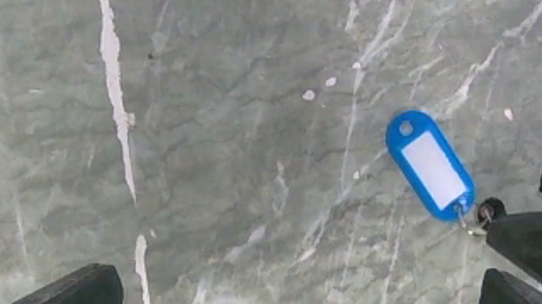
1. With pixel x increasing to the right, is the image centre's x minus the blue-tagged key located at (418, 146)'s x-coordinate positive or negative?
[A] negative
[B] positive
A
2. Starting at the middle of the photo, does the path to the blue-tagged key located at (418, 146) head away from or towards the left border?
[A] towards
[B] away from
B
